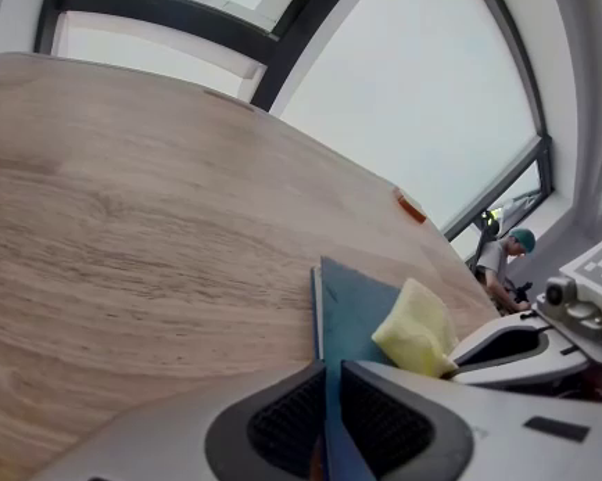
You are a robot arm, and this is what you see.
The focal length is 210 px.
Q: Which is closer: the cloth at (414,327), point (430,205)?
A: the cloth at (414,327)
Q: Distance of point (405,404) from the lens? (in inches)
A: about 2.1 in
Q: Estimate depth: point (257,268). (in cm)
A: about 14.2 cm
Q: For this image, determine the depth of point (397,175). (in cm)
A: about 109.5 cm
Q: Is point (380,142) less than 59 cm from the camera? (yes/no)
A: no
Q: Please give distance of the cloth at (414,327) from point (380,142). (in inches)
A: about 40.7 in
